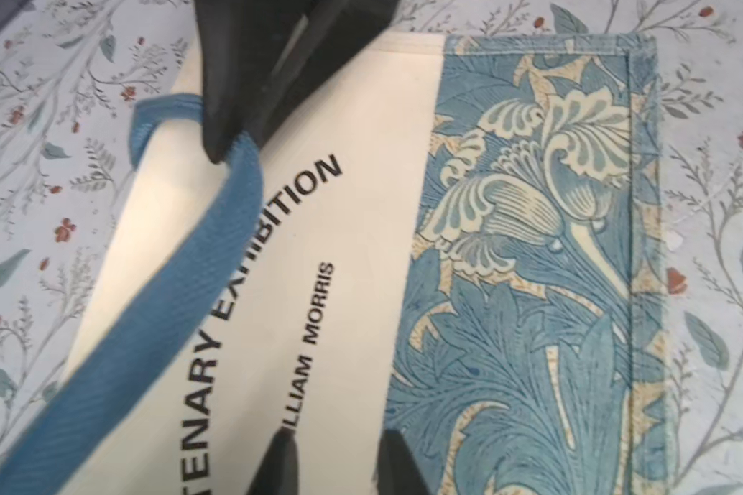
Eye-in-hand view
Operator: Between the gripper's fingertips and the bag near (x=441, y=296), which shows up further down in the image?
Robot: the gripper's fingertips
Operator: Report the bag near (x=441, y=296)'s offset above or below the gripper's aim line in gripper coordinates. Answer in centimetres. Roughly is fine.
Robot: down: 7
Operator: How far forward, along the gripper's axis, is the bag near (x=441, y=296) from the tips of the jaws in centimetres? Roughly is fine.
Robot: 13
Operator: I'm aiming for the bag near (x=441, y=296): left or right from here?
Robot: right
